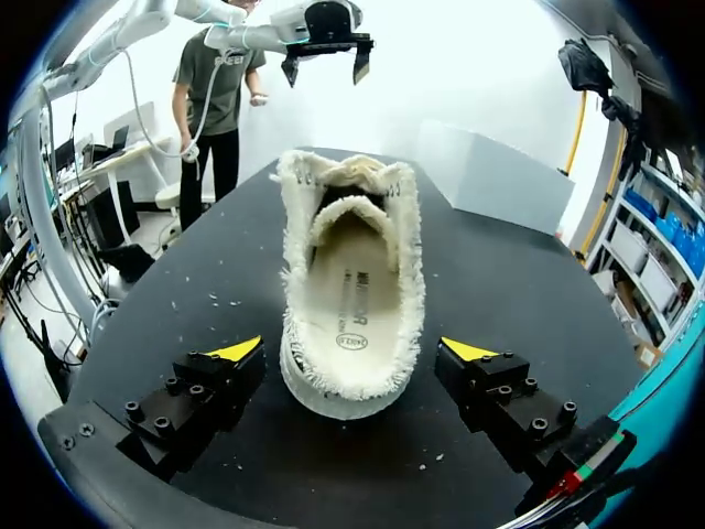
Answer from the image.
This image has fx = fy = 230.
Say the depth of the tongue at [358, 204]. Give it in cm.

13.9

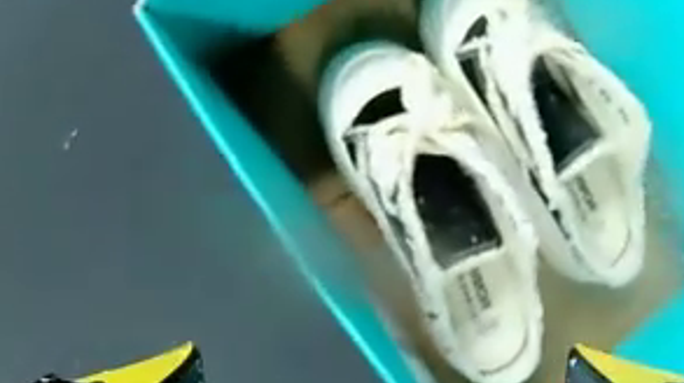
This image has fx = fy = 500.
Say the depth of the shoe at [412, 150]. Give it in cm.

29.5

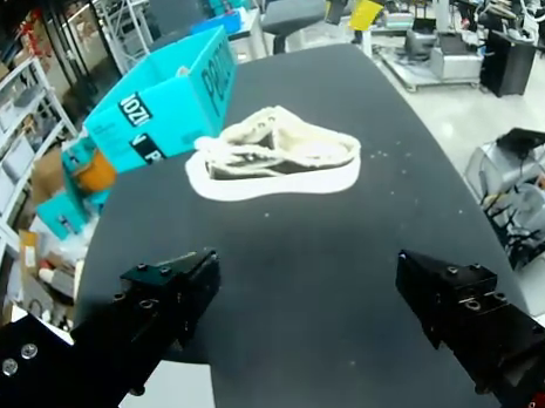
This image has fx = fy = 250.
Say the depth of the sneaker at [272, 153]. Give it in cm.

28.1

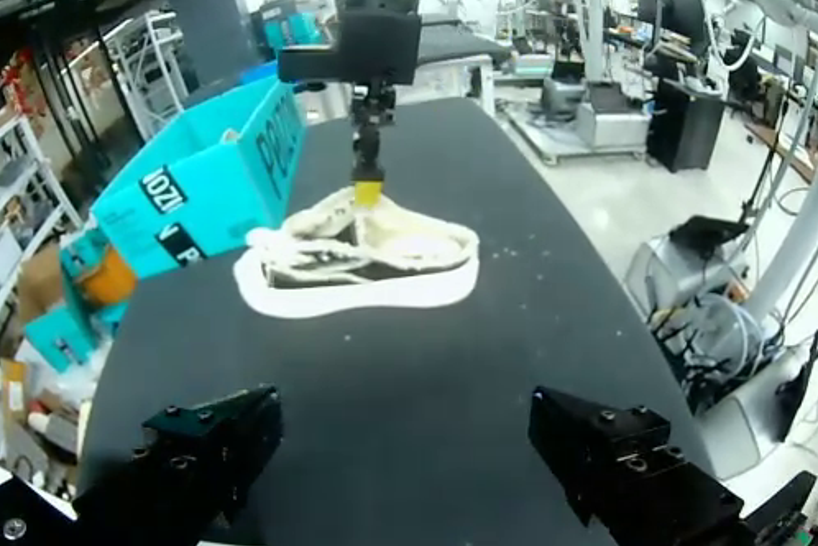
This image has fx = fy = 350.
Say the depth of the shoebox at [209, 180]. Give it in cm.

38.2

